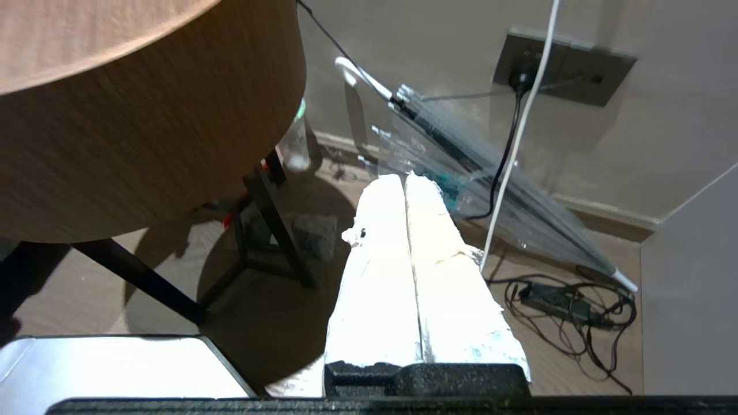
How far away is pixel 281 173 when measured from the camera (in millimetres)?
879

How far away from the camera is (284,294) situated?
74.2 centimetres

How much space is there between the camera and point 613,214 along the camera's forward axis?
739 mm

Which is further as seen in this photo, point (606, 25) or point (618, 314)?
point (618, 314)

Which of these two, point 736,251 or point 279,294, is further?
point 279,294

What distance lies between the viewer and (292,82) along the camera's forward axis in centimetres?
35.4

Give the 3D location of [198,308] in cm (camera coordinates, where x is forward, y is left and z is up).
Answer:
(68.1, 31.4, -17.8)

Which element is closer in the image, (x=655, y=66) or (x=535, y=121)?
(x=655, y=66)

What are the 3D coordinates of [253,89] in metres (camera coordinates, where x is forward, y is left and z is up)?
(0.305, 0.095, 0.101)

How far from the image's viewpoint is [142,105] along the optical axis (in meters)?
0.241

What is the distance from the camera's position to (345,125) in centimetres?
81.5

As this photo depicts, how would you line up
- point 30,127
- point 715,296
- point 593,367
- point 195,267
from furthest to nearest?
point 195,267 > point 593,367 > point 715,296 > point 30,127

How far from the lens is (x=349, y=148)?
0.871m

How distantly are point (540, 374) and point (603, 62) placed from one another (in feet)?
1.708

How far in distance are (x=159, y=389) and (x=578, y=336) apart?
0.684 metres

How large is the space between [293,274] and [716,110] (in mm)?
719

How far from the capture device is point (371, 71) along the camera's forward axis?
0.653m

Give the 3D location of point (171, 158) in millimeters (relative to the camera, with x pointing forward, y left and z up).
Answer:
(284, 152, 40)

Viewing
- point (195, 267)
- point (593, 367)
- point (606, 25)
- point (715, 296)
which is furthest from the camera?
point (195, 267)

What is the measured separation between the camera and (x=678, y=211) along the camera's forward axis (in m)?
0.668

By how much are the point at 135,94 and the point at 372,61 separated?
18.32 inches

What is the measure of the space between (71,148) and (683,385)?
0.797 metres

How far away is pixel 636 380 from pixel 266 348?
66.9 cm
